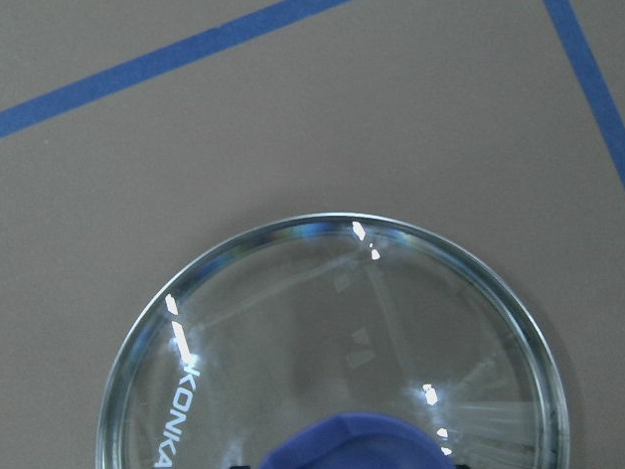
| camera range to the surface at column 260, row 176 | 18.7cm |
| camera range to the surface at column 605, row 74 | 18.9cm |
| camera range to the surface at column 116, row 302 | 18.6cm |
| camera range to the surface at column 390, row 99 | 18.8cm |
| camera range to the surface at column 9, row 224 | 18.7cm |
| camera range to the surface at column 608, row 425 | 18.4cm |
